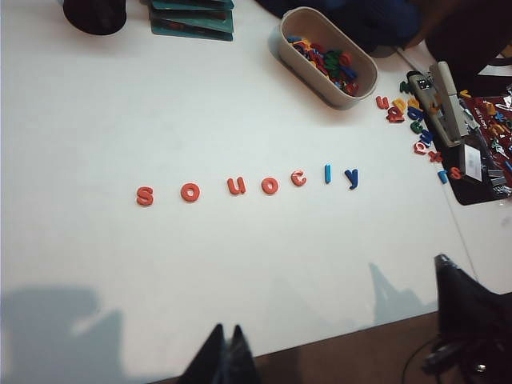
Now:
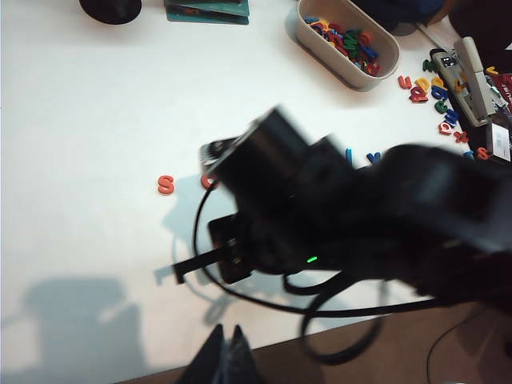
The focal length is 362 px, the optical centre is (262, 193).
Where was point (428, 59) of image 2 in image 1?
[405, 81]
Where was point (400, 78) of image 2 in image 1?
[378, 98]
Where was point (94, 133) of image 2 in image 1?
[74, 143]
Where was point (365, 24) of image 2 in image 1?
[345, 45]
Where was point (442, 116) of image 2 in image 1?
[418, 136]
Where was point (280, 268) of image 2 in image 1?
moved
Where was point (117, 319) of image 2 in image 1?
[90, 332]
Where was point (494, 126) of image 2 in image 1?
[466, 146]
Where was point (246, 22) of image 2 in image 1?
[230, 39]
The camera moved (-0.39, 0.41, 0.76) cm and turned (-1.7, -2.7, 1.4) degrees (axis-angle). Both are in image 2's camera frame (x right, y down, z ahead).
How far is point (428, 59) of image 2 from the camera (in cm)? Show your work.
Same point in image 1: (405, 81)
Lens distortion: small
With the camera's turn undone = (405, 81) rotated by (1.7, 2.7, -1.4) degrees = (424, 63)
Parallax in x = 424 - 428 = -4 px, too small to triangulate
Estimated depth ≈ 69.8 cm
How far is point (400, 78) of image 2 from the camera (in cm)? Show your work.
Same point in image 1: (378, 98)
Lens distortion: small
With the camera's turn undone = (378, 98) rotated by (1.7, 2.7, -1.4) degrees = (396, 82)
Parallax in x = 396 - 400 = -4 px, too small to triangulate
Estimated depth ≈ 65.2 cm
